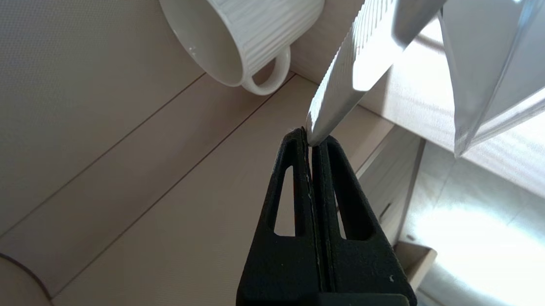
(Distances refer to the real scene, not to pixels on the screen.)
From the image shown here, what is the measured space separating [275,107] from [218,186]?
10.3 cm

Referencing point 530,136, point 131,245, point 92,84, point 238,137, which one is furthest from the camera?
point 238,137

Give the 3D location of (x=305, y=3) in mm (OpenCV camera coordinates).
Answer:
(24, -110, 232)

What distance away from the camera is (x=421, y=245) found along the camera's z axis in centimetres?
218.9

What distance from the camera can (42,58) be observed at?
0.703ft

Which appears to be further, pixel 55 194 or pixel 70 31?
pixel 55 194

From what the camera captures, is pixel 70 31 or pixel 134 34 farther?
pixel 134 34

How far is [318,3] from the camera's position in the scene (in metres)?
0.244

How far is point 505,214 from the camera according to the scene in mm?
1365

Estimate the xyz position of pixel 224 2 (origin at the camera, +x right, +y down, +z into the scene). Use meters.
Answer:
(-0.029, -0.092, 0.195)

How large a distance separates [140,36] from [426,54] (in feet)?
0.717

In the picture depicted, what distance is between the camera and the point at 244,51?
0.213 meters

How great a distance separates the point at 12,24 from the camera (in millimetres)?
194

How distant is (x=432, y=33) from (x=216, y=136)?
214 mm

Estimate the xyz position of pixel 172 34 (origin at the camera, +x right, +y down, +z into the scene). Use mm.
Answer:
(-86, -102, 276)

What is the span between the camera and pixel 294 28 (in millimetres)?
240

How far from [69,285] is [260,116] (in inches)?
8.97

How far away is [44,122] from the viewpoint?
0.776ft

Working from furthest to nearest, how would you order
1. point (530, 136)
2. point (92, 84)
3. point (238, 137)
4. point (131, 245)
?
1. point (238, 137)
2. point (131, 245)
3. point (92, 84)
4. point (530, 136)

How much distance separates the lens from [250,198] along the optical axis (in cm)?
29.0

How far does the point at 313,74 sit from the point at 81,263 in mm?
283

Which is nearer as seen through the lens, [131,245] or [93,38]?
[93,38]

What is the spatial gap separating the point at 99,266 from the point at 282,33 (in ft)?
0.808
